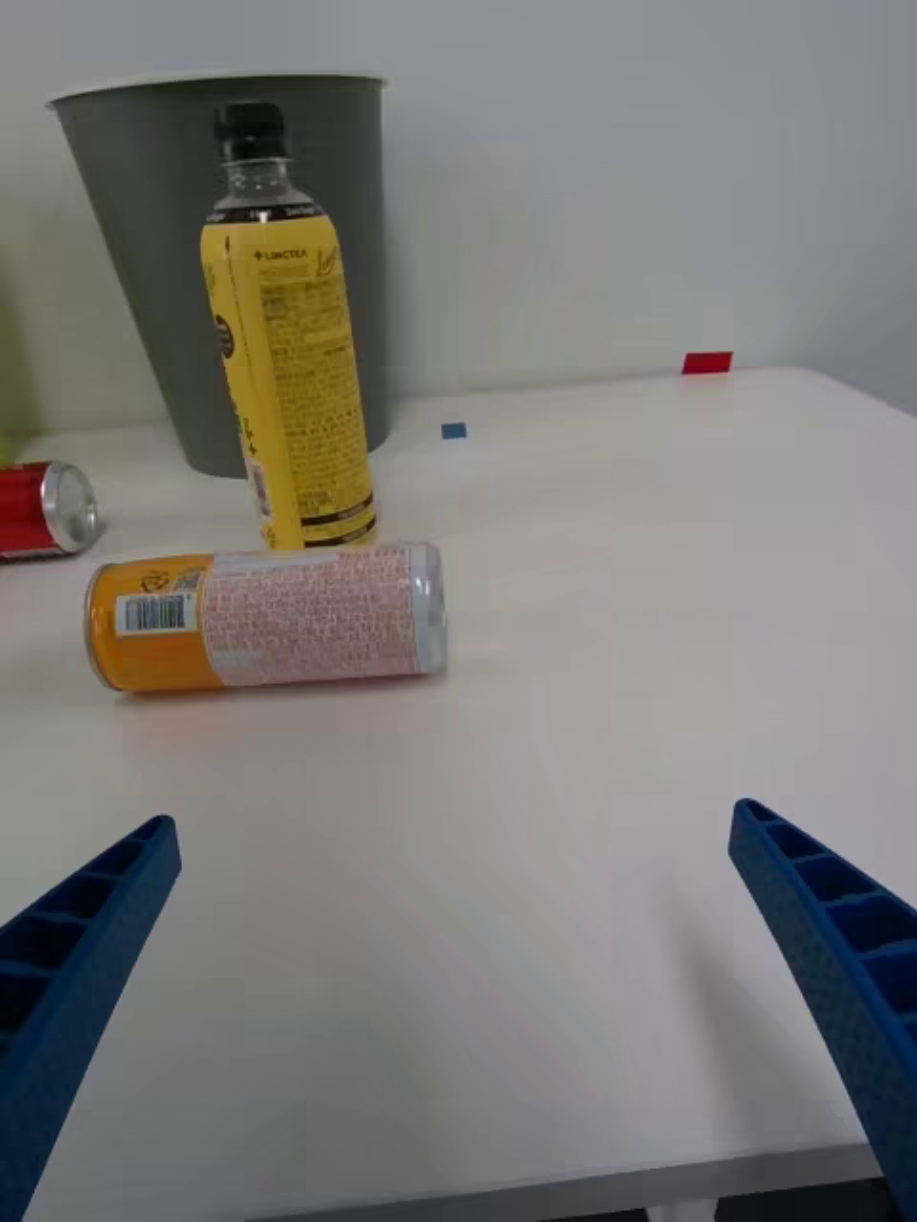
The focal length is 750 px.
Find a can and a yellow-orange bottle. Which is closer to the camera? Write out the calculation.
Can: pixel (390, 608), depth ≈ 27.3 cm
Yellow-orange bottle: pixel (276, 277), depth ≈ 32.3 cm
Comparison: 27.3 < 32.3
Closer to the camera: can
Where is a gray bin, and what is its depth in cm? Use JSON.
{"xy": [151, 176], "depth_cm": 41.3}
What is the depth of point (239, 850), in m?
0.231
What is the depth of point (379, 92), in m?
0.458
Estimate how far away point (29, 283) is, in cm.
60.0
